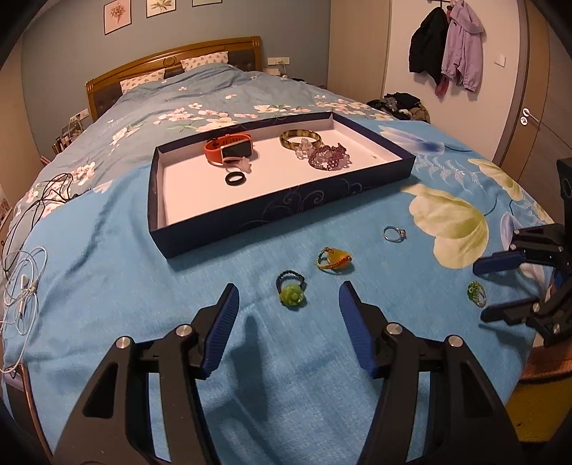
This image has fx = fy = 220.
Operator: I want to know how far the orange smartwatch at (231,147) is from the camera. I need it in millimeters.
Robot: approximately 251 millimeters
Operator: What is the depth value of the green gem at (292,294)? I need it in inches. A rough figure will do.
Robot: approximately 5 inches
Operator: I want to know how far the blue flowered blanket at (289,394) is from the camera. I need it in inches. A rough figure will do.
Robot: approximately 4 inches
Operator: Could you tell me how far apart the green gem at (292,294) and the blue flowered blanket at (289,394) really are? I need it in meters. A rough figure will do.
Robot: approximately 0.06 meters
